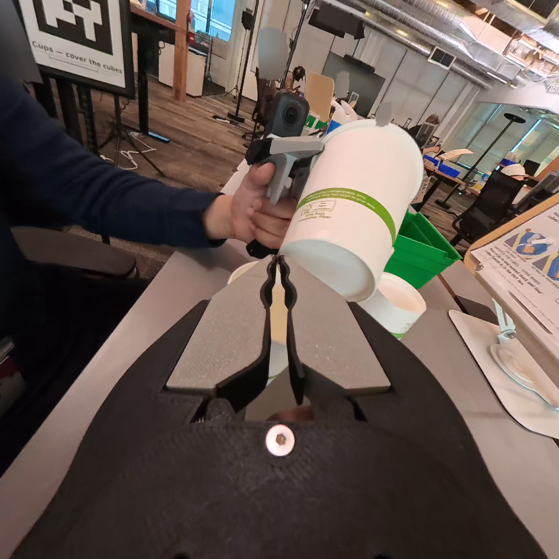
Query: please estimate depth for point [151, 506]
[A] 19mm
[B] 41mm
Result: [B] 41mm
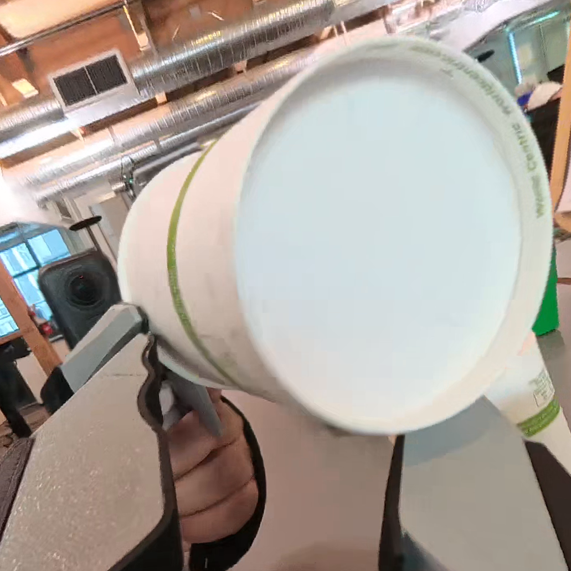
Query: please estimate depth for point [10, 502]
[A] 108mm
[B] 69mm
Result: [B] 69mm
